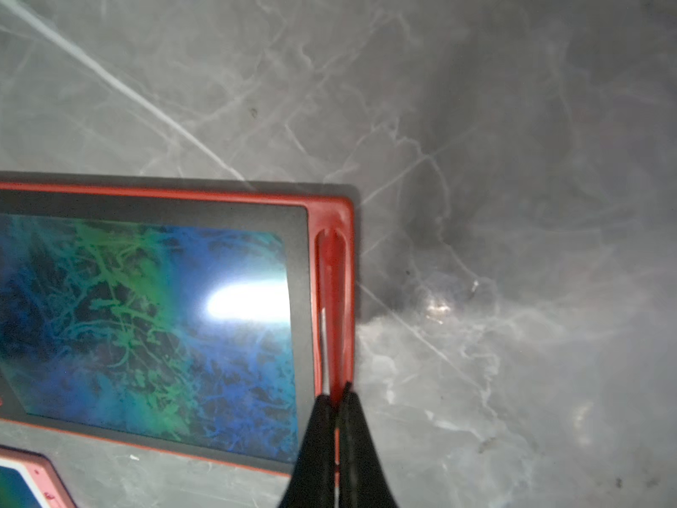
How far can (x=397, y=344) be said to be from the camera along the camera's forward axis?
0.384 feet

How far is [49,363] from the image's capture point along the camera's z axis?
14.2 centimetres

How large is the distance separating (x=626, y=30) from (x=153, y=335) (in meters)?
0.19

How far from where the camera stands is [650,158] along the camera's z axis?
84mm

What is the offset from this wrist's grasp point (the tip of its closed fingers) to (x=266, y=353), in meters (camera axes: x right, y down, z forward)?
(-0.026, -0.009, 0.027)

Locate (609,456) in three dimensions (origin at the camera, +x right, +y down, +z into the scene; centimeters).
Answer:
(11.2, 7.9, 12.7)

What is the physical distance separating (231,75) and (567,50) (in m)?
0.09

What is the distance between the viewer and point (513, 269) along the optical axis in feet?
0.33

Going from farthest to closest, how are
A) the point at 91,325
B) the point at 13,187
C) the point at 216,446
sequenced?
the point at 216,446 → the point at 91,325 → the point at 13,187

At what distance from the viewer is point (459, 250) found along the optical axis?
100 millimetres

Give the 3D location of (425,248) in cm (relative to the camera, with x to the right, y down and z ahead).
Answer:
(3.0, -0.2, 10.1)

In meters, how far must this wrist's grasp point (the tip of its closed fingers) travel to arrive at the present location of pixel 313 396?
0.04

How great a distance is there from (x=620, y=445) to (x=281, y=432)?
0.474ft

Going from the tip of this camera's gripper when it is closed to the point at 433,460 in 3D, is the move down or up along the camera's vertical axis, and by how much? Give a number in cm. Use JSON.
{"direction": "down", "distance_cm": 4.2}

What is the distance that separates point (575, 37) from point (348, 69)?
0.06 metres

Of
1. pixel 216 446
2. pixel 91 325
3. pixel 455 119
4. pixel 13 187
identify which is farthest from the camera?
pixel 216 446

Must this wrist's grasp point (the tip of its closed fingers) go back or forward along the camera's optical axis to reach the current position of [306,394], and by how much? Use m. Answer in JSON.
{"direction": "forward", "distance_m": 0.034}

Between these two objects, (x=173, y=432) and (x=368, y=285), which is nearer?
(x=368, y=285)

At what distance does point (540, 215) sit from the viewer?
0.305ft

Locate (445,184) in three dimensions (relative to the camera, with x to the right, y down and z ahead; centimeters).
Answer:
(3.3, -2.0, 9.2)

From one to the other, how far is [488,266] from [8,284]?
20.9cm

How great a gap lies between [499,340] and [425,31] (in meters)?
0.10

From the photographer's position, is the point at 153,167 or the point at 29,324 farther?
the point at 29,324

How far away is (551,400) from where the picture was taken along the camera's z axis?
0.12 m

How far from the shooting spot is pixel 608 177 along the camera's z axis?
0.09 meters

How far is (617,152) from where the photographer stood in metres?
0.09

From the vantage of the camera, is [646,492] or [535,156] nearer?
[535,156]
